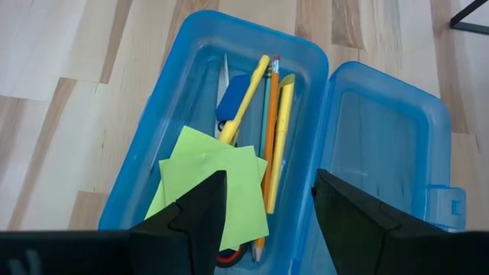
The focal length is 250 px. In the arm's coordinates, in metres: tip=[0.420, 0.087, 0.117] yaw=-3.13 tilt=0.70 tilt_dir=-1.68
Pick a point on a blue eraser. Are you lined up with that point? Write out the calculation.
Blue eraser: pixel (233, 96)
Spot straight below the gripper: (248, 200)
Gap right in the picture ≈ -0.014 m
Gap up in the picture ≈ 0.096 m
Picture right, in the arm's axes = (cos(yaw), sin(yaw)) = (cos(-3.13), sin(-3.13)) = (-1.000, -0.012)
Picture up, in the arm's axes = (-sin(yaw), cos(yaw)) = (0.012, -1.000)
Move = gap right × picture right + gap up × picture up = -0.014 × (-1.000, -0.012) + 0.096 × (0.012, -1.000) = (0.015, -0.096) m
New position = tip + move = (0.420, 0.087) + (0.015, -0.096) = (0.435, -0.009) m
Length of the move = √(0.015² + (-0.096)²) = 0.097 m
Lined up (within 0.02 m)? 0.097 ≥ 0.02, so no
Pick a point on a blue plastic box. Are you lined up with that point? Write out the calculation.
Blue plastic box: pixel (369, 130)
Spot straight below the gripper: (248, 200)
Gap right in the picture ≈ 0.127 m
Gap up in the picture ≈ 0.075 m
Picture right, in the arm's axes = (cos(yaw), sin(yaw)) = (cos(-3.13), sin(-3.13)) = (-1.000, -0.012)
Picture up, in the arm's axes = (-sin(yaw), cos(yaw)) = (0.012, -1.000)
Move = gap right × picture right + gap up × picture up = 0.127 × (-1.000, -0.012) + 0.075 × (0.012, -1.000) = (-0.126, -0.077) m
New position = tip + move = (0.420, 0.087) + (-0.126, -0.077) = (0.294, 0.010) m
Length of the move = √((-0.126)² + (-0.077)²) = 0.148 m
Lined up (within 0.02 m)? 0.148 ≥ 0.02, so no
